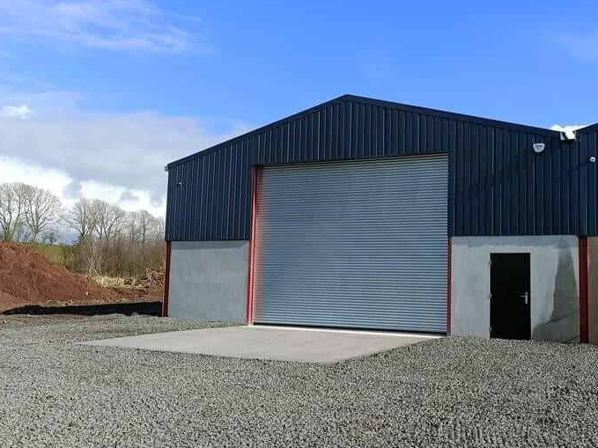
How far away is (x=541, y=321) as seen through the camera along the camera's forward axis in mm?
13490

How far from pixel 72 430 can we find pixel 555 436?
475 cm

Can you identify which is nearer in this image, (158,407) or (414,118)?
(158,407)

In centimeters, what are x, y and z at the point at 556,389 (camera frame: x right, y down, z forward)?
(357, 230, 785)

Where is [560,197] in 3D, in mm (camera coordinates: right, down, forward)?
(6268, -636, 13540)

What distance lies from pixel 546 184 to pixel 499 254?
2.04 meters

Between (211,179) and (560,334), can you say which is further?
(211,179)

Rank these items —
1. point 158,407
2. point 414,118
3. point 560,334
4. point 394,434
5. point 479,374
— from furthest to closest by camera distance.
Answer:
1. point 414,118
2. point 560,334
3. point 479,374
4. point 158,407
5. point 394,434

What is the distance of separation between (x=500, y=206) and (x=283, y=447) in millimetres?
10671

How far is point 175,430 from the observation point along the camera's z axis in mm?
5878

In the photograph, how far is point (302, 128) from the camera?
17184 mm

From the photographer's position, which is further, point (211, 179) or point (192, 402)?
point (211, 179)

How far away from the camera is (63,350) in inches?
454

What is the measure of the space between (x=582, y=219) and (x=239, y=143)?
33.2 feet

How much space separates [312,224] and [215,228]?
3.28m

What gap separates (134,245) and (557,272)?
108 ft

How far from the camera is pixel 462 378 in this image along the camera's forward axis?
342 inches

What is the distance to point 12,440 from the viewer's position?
5606mm

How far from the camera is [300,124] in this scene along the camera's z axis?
56.5ft

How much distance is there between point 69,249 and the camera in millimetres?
40149

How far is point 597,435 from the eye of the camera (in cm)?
559

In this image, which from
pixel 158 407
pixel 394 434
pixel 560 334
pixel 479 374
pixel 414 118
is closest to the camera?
pixel 394 434

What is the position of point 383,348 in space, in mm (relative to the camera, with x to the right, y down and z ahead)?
(1812, 2662, 12300)
